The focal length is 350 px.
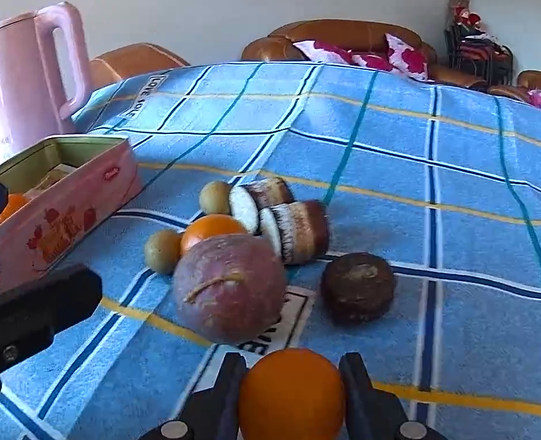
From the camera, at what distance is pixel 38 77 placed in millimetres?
375

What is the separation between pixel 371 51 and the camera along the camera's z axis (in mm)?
2646

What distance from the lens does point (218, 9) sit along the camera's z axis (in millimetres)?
2219

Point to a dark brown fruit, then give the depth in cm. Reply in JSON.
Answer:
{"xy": [358, 287], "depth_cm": 15.2}

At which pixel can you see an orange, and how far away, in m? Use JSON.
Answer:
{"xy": [291, 416], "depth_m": 0.086}

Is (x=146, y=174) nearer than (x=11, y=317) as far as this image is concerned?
No

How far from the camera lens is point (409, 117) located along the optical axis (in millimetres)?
351

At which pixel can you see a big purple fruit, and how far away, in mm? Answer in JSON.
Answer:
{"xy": [229, 296], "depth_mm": 128}

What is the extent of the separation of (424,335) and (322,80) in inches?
13.49

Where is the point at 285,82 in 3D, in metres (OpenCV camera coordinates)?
(0.016, -0.175, 0.420)

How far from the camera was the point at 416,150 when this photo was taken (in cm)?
31.8

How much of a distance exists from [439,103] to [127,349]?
38.2cm

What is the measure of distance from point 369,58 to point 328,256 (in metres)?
2.64

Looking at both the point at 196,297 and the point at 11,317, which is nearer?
the point at 11,317

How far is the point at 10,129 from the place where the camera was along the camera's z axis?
1.238 feet

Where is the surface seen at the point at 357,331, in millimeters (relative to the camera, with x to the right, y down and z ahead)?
(41, 51, 155)

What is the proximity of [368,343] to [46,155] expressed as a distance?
0.37 meters

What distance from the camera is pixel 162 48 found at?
1257 millimetres

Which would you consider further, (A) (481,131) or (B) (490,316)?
(A) (481,131)

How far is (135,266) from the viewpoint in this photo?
0.20 m
